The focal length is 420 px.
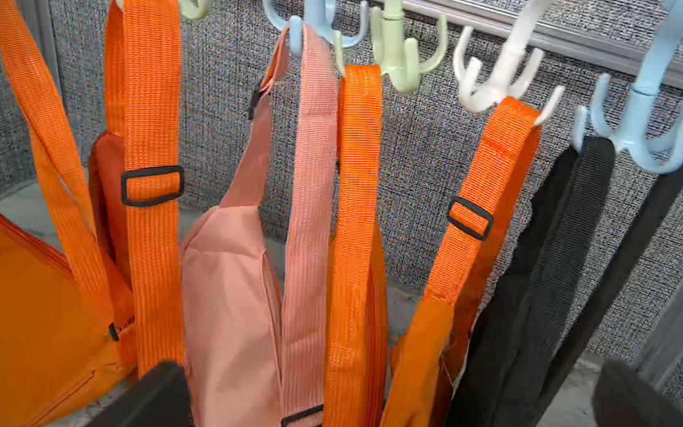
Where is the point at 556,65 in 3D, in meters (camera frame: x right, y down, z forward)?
(0.290, -0.185, 0.516)

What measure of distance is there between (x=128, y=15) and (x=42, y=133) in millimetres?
135

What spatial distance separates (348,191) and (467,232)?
8.7cm

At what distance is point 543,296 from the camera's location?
0.888 feet

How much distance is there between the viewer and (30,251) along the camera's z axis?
1.598 ft

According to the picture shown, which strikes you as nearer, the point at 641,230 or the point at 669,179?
the point at 669,179

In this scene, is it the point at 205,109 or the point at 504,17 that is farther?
the point at 205,109

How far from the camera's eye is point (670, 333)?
0.647 metres

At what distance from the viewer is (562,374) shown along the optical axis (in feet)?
1.143

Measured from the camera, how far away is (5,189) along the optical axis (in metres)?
0.858

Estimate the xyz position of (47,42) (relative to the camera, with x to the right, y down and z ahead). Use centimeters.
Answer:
(-53.0, -29.6, 80.9)

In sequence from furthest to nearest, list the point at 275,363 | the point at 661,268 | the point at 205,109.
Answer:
the point at 205,109, the point at 661,268, the point at 275,363

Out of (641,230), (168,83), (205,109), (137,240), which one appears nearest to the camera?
(641,230)

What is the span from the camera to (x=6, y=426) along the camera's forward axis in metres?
0.521

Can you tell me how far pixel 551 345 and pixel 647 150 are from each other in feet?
0.439

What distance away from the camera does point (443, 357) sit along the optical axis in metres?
0.331

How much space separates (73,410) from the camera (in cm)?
52.5

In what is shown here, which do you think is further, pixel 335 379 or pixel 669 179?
pixel 335 379

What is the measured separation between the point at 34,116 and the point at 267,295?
243 millimetres

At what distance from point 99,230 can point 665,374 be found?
826mm

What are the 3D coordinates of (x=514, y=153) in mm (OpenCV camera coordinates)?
(111, -36, 254)

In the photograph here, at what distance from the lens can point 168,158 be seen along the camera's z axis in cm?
35.6

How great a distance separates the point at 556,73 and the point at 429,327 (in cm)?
40.0
